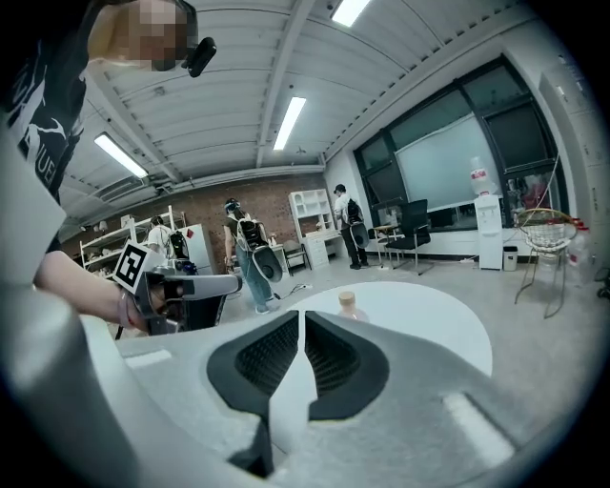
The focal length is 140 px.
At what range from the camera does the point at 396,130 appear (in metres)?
2.04

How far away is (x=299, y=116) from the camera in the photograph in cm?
201.4

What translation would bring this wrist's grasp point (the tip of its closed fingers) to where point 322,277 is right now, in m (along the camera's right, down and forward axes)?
(0.348, 0.579, 2.392)

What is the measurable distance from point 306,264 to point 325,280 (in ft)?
3.78

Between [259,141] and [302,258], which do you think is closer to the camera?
[259,141]

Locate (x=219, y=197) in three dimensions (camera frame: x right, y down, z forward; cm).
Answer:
(-194.2, -103.2, 300.9)

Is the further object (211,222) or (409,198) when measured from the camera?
(211,222)

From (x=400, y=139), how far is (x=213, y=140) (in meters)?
3.39

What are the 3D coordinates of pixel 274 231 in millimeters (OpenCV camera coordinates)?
(-712, -267, 3453)

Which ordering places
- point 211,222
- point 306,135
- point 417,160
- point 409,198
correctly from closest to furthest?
point 417,160 → point 409,198 → point 306,135 → point 211,222

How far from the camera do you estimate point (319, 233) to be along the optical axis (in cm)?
349.9

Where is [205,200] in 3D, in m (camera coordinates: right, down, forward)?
(-2.252, -0.956, 2.889)

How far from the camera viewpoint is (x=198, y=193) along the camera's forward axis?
9.285 ft

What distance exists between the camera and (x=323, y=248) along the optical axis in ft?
10.34

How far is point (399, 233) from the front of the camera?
2.43 m

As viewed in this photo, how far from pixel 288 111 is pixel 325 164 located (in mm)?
2210

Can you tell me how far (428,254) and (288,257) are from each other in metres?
2.68

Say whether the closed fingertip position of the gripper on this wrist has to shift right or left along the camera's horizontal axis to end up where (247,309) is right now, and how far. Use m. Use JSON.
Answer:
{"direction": "left", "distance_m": 0.804}

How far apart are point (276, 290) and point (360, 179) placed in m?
3.00

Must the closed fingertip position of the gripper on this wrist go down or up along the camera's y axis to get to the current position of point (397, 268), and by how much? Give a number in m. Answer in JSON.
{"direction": "down", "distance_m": 0.357}

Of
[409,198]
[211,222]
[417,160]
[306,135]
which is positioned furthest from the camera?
[211,222]

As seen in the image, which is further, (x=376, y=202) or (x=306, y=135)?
(x=376, y=202)

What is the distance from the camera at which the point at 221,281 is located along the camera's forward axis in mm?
191

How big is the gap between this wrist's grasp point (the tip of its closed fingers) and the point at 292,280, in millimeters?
2707

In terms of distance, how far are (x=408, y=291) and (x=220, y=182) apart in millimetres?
3571

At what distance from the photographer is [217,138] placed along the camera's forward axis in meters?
1.98

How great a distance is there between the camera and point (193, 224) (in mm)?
2795
